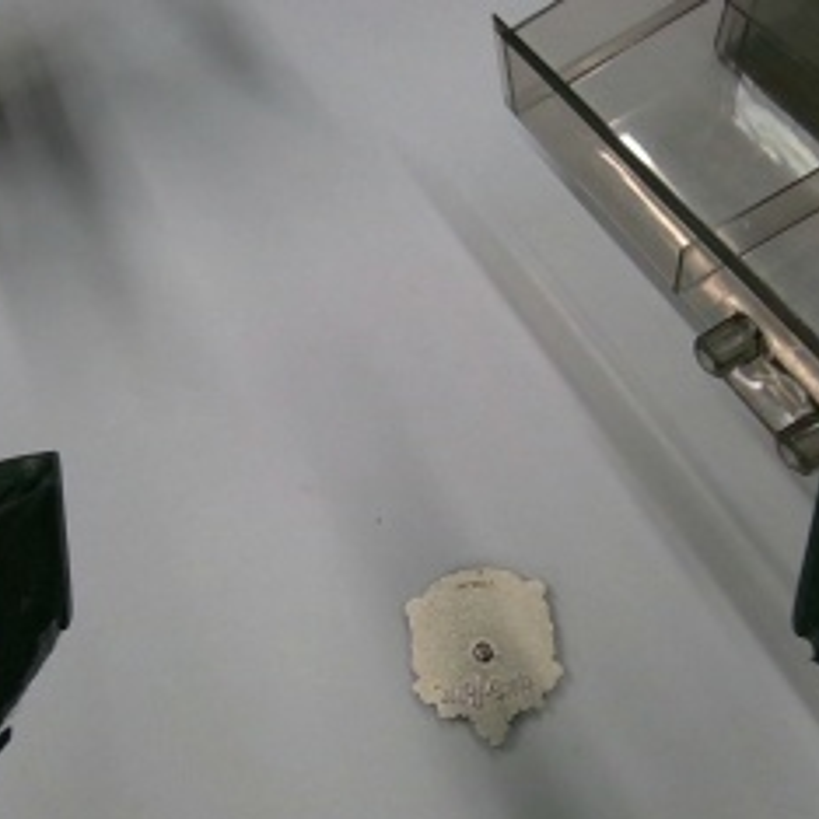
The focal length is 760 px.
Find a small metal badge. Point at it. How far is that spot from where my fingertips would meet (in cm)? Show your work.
Where the fingertips would meet: pixel (411, 478), depth ≈ 11.2 cm
Small metal badge: pixel (484, 663), depth ≈ 17.8 cm
Ahead = object depth - fingertip depth = 17.8 - 11.2 = 6.6 cm
Right of the fingertips ≈ 2.3 cm
Down from the fingertips ≈ 4.8 cm
Distance = √(ahead² + right² + down²) = √(6.6² + 2.3² + 4.8²) = 8.5 cm
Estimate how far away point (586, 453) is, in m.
0.20
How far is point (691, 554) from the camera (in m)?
0.18
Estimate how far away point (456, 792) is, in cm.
17.0
